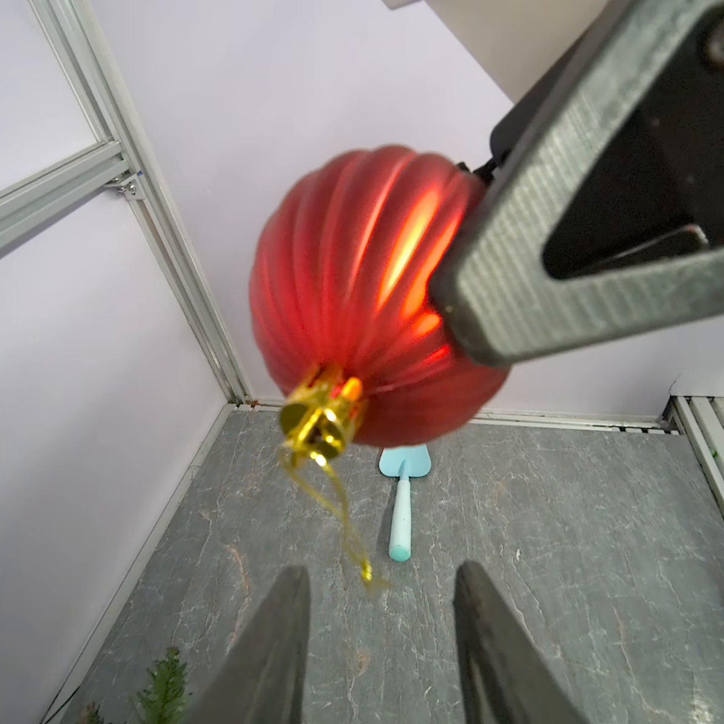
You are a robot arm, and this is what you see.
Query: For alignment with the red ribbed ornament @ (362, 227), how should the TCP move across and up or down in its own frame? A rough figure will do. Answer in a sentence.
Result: For a straight-on approach to the red ribbed ornament @ (362, 227), shift the end effector 0 inches to the left and 3 inches up.
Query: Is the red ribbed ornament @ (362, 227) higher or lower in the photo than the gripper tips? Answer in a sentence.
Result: The red ribbed ornament @ (362, 227) is higher in the photo.
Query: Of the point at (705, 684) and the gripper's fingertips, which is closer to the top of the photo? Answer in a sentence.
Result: The gripper's fingertips are nearer the top of the photo than the point at (705, 684).
